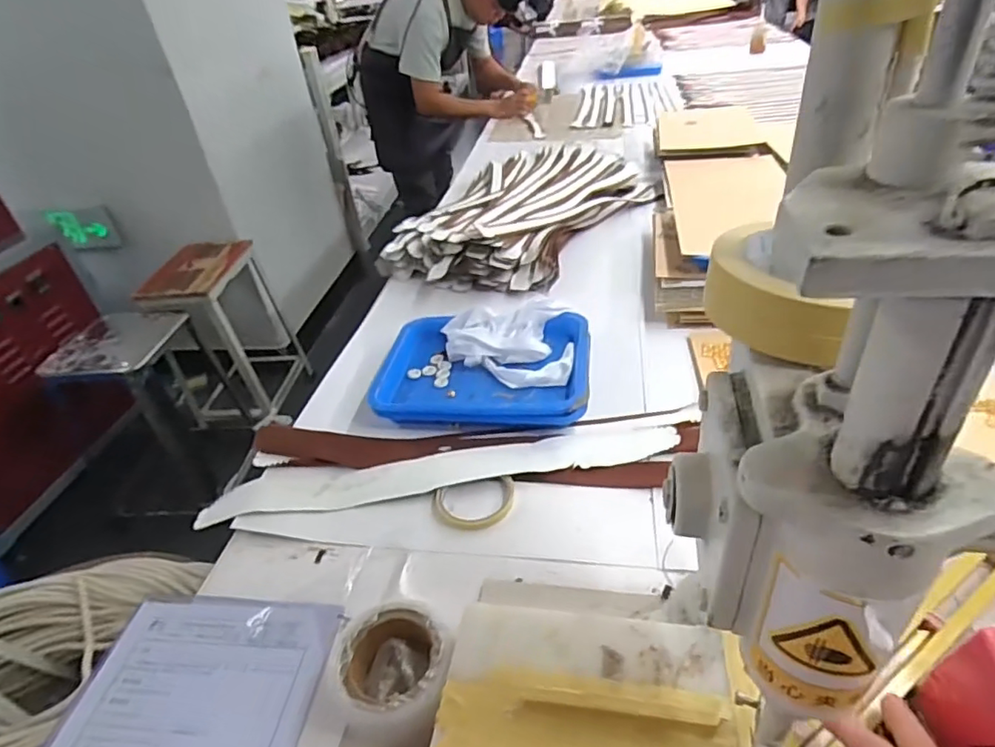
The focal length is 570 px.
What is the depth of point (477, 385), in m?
0.783
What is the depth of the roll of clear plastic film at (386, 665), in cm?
48.0
